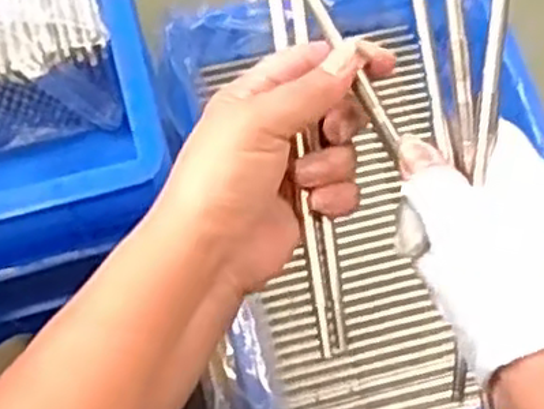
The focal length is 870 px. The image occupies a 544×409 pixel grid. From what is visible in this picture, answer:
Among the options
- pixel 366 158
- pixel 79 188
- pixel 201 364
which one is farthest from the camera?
pixel 79 188

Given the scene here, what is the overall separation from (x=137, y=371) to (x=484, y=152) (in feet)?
0.587

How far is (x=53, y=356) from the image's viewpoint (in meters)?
0.361

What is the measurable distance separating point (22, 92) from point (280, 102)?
24.5cm

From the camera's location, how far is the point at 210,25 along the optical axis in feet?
2.466

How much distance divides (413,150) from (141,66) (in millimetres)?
203

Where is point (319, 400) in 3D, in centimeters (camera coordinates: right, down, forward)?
(3.8, 15.5, 69.4)

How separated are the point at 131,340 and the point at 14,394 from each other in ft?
0.166

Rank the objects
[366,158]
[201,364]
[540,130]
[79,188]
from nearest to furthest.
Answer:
1. [201,364]
2. [366,158]
3. [79,188]
4. [540,130]

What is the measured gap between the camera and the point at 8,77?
0.544 metres

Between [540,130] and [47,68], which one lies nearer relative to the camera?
[47,68]

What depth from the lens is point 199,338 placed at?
14.88 inches

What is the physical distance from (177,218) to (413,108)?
12.4 centimetres

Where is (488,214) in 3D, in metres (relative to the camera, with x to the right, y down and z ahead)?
(0.095, 0.004, 0.377)

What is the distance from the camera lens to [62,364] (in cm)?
35.9

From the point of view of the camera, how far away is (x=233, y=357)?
0.663 metres

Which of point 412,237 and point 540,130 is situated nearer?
point 412,237

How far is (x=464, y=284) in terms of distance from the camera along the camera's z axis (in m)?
0.373

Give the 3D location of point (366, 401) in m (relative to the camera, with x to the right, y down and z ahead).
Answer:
(0.075, 0.157, 0.694)

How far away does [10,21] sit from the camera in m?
0.550

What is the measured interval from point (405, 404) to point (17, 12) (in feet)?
1.355

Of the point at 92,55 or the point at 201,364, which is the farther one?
the point at 92,55

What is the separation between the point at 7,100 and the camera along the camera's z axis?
0.565m
